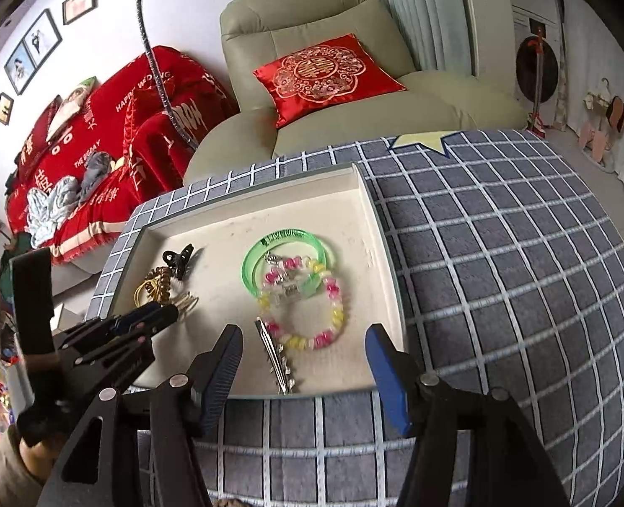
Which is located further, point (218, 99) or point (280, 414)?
point (218, 99)

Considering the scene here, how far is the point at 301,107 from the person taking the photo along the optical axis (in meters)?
0.663

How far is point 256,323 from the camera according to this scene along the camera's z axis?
7.42 inches

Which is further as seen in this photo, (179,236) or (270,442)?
(179,236)

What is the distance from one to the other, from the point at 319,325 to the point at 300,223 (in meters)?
0.112

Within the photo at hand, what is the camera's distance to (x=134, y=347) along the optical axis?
0.133m

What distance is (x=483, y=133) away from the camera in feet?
0.963

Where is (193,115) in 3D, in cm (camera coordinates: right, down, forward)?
(-49.3, -59.2, 89.7)

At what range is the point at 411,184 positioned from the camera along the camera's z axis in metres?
0.260

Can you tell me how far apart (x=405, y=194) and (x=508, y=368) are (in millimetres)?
191

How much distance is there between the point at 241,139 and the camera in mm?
616

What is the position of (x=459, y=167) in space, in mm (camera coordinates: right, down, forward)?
(175, -103, 259)

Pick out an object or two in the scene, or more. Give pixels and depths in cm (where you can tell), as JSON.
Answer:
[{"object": "green bangle", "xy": [285, 252]}, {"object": "grey checked cloth", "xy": [498, 272], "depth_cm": 17.3}, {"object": "silver hair clip", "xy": [278, 365], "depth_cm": 17.1}]

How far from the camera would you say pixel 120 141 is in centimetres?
107.4

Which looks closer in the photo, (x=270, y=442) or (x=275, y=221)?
(x=270, y=442)

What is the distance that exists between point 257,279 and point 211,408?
15.4 centimetres

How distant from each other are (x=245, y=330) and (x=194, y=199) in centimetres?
25.7

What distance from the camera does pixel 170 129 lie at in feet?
2.226
